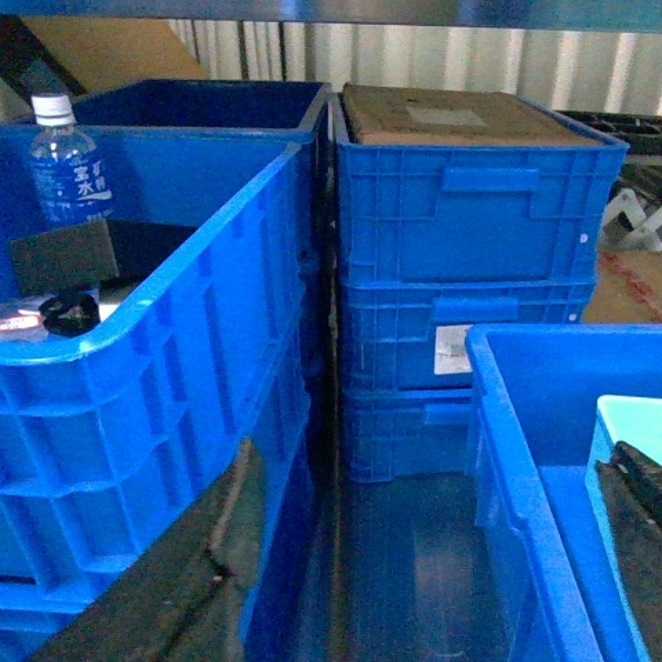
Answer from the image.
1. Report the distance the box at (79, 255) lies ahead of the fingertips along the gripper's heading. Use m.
Close to 0.33 m.
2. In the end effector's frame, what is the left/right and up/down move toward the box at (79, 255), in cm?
It's 24 cm left and 9 cm down in the gripper's frame.
